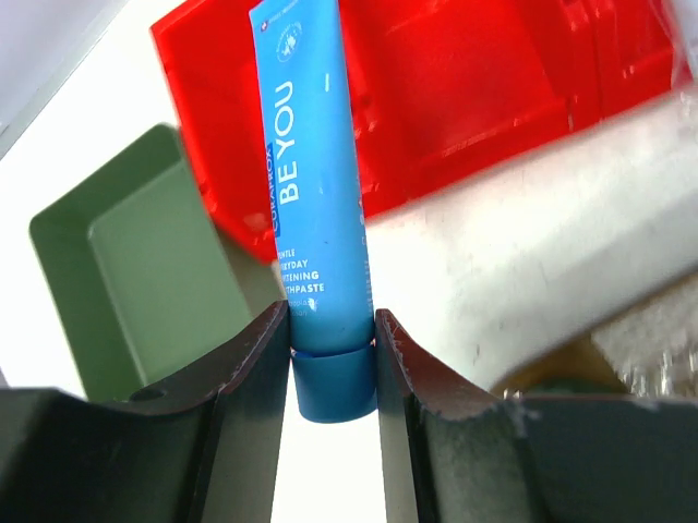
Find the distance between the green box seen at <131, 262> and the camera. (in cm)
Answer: about 41.3 cm
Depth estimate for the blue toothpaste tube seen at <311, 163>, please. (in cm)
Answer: about 13.5 cm
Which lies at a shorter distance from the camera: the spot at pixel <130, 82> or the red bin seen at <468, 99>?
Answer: the red bin seen at <468, 99>
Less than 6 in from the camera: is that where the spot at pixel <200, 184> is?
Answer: no
